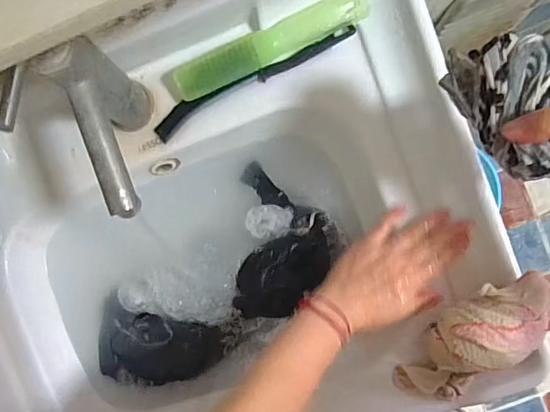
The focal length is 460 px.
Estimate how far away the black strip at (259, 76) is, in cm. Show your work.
Edge pixels: (156, 138), (352, 25)
Real size: about 23.5 cm
Apparent size = sqrt((352 - 156)^2 + (138 - 25)^2) = 226 px
Depth = focal length * real size / apparent size = 460 * 23.5 / 226 = 47.8 cm
